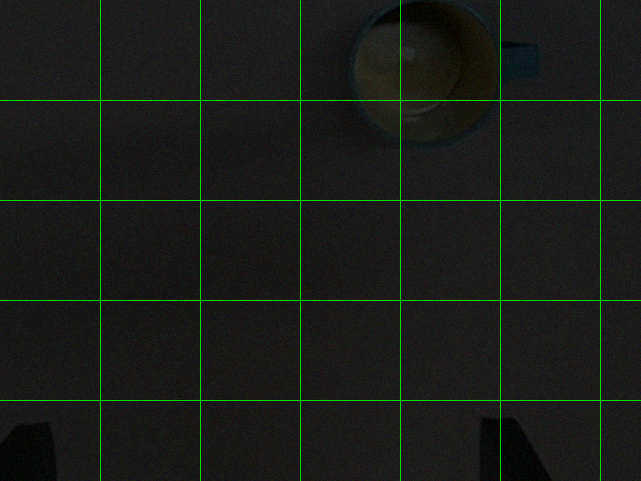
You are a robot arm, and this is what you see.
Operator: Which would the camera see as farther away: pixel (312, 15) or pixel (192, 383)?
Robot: pixel (192, 383)
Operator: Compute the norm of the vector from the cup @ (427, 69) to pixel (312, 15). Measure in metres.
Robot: approximately 0.084 meters
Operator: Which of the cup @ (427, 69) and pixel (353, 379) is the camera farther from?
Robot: pixel (353, 379)
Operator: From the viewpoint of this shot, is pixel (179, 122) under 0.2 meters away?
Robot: no
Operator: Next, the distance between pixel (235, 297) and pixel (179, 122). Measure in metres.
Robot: approximately 0.132 meters
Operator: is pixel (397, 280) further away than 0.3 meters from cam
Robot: yes
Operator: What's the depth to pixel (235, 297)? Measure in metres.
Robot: approximately 0.525 meters
